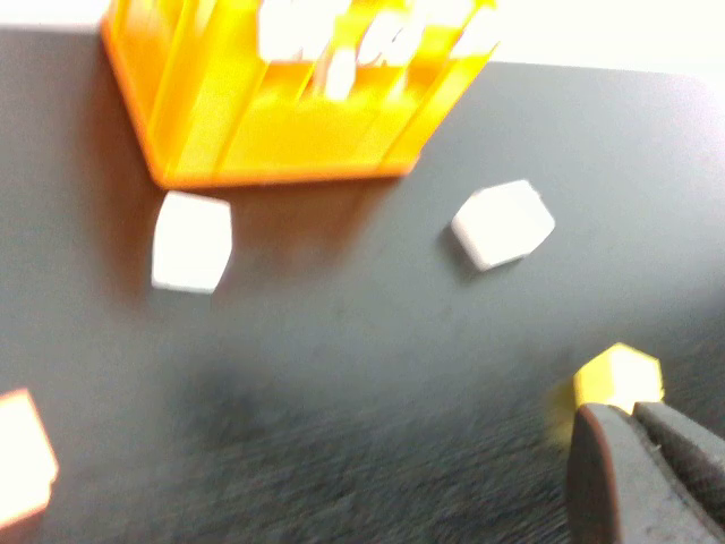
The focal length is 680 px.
**how far is it the spot at 403,513 to the holder at 296,102
Options: 52.1 cm | 5.5 cm | 11.6 cm | 24.6 cm**
24.6 cm

**How far does the camera sit from the holder at 296,102?
Options: 41.3 cm | 62.0 cm**
41.3 cm

**Estimate the camera's range to the spot at 113,227.
Options: 40.3 cm | 69.4 cm**
40.3 cm

**From where this photo was taken, how far away is the spot at 487,205?
Options: 77.7 cm | 53.8 cm**
53.8 cm

**What's the distance from my viewpoint to the spot at 134,304?
Options: 66.5 cm | 38.0 cm**
38.0 cm

**How far from the camera would you say the spot at 242,215 is?
Options: 357.1 cm | 89.9 cm | 179.2 cm | 45.1 cm**
45.1 cm

